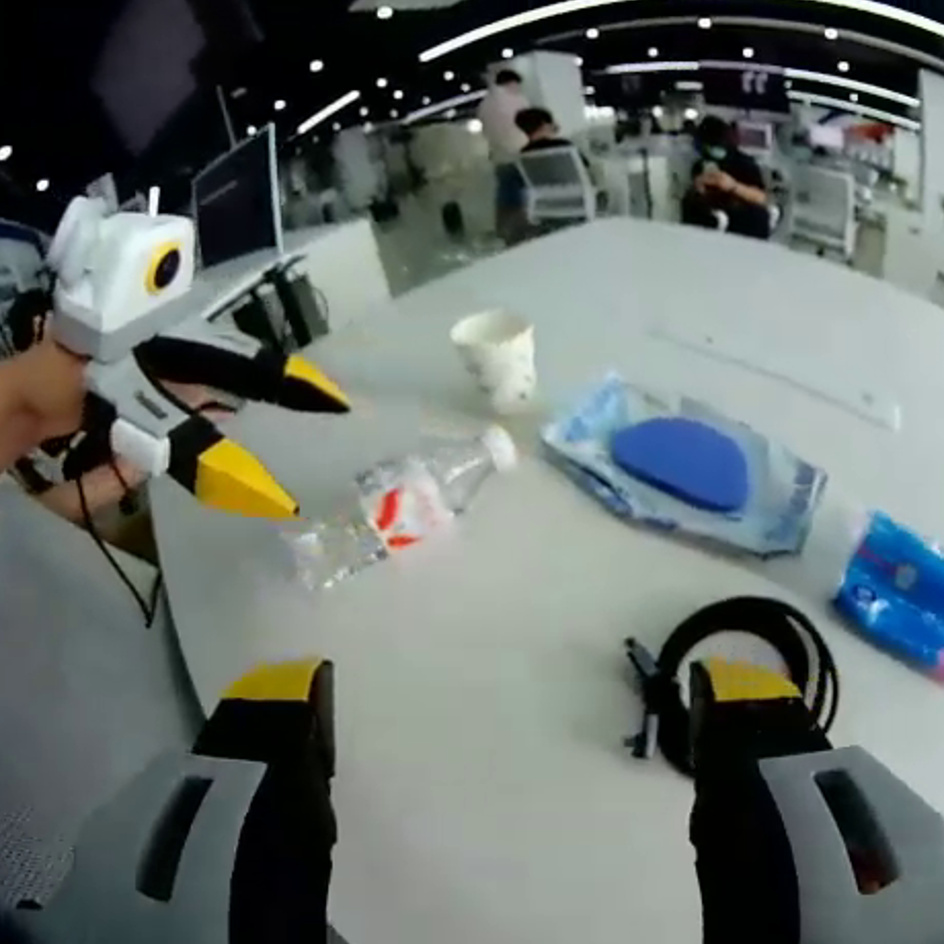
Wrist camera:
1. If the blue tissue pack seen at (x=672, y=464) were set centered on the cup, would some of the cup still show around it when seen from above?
no
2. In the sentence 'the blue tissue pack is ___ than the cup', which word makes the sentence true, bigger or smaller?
bigger
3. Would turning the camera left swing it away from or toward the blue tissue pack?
away from
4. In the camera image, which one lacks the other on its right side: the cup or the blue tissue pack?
the blue tissue pack
